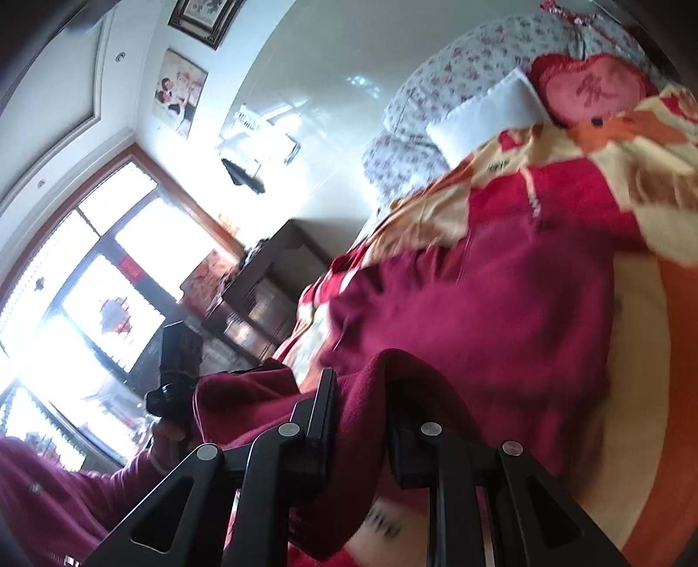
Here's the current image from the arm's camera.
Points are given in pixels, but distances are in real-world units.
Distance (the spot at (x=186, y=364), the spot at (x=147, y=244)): 246.3 centimeters.
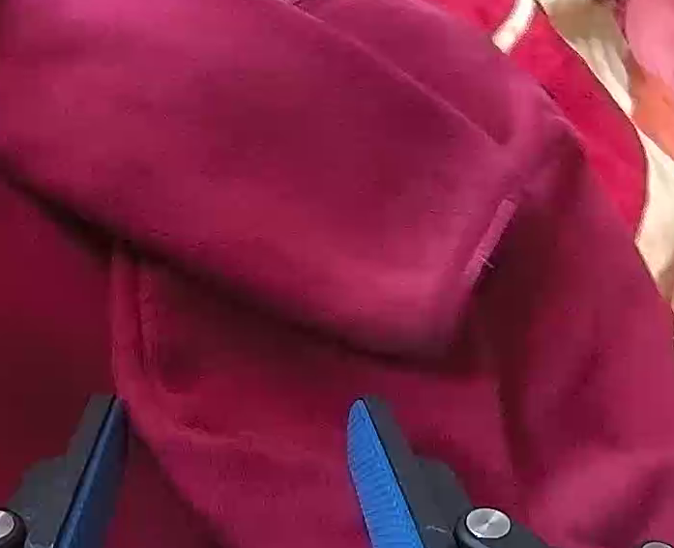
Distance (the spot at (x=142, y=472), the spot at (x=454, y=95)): 15.7 centimeters.
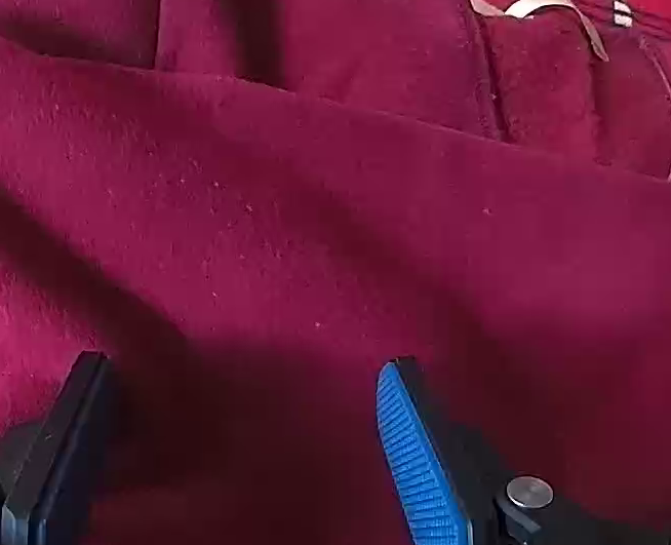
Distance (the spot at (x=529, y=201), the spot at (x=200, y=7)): 10.1 centimeters.
